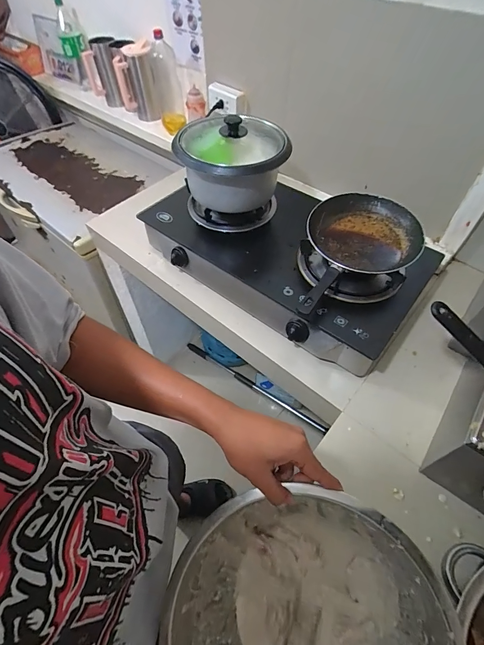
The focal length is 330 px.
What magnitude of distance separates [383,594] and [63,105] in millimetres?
2118

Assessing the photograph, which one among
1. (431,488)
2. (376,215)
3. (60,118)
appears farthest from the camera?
(60,118)

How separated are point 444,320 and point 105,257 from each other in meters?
0.939

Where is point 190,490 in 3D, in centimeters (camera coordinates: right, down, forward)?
(-18.8, 61.1, 120.4)

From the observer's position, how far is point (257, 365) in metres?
0.764

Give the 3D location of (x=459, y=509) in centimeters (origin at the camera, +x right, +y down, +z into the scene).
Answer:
(35.7, 30.6, 54.1)

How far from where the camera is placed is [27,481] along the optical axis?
7.30 inches

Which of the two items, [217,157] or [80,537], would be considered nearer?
[80,537]

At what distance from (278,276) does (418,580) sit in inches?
21.42

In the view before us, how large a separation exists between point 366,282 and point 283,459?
0.489 meters

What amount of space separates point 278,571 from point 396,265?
56.3 centimetres

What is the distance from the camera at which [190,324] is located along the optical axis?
1281mm

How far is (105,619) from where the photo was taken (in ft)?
0.866

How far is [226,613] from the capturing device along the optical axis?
0.439 m

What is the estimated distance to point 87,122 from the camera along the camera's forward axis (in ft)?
5.260

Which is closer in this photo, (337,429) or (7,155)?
(337,429)

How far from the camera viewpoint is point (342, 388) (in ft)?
2.203

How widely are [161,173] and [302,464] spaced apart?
4.236 feet

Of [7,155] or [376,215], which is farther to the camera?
[7,155]

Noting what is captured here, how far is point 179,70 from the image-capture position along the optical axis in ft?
3.679

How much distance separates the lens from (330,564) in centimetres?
46.5

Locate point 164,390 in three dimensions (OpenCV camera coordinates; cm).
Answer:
(-8.6, 7.5, 36.5)

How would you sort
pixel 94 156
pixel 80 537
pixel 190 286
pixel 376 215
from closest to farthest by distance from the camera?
pixel 80 537 → pixel 376 215 → pixel 190 286 → pixel 94 156
